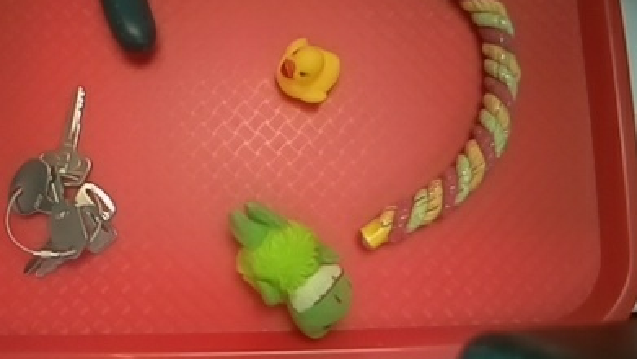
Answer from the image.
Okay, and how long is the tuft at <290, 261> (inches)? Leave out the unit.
3
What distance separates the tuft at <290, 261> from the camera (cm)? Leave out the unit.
25
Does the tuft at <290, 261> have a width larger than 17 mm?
Yes
